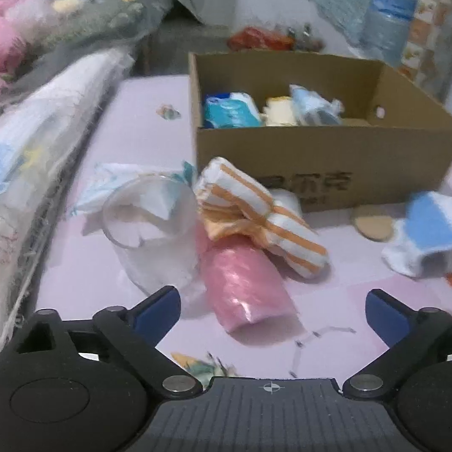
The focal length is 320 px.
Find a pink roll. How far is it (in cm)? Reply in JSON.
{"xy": [246, 289], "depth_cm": 22.6}
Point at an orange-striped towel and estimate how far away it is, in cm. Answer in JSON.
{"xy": [259, 217], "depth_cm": 23.4}
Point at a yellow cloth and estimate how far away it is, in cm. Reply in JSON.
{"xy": [279, 114], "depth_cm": 41.4}
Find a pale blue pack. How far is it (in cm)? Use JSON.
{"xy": [314, 107], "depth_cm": 36.6}
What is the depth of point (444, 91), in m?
1.045
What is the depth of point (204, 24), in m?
2.553
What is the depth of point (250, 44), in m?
1.981
